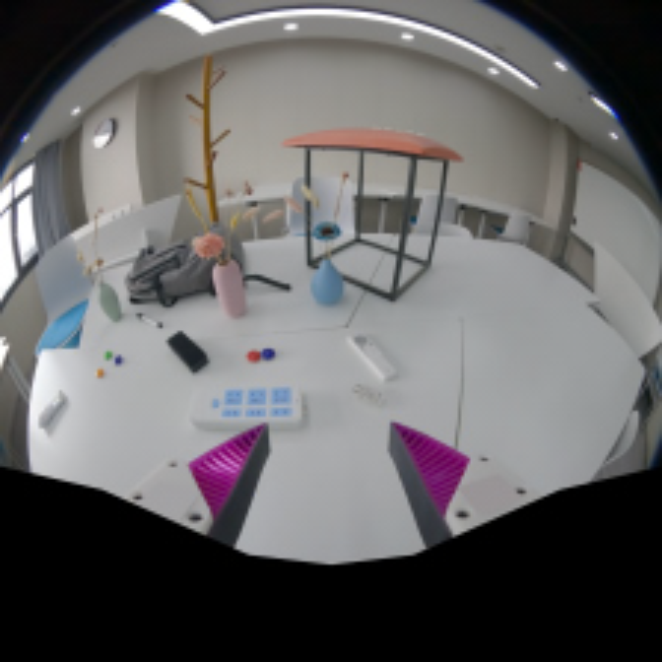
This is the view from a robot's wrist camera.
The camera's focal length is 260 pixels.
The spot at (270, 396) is 3 cm above the table.
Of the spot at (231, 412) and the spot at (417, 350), the spot at (417, 350) is lower.
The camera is 42 cm above the table.
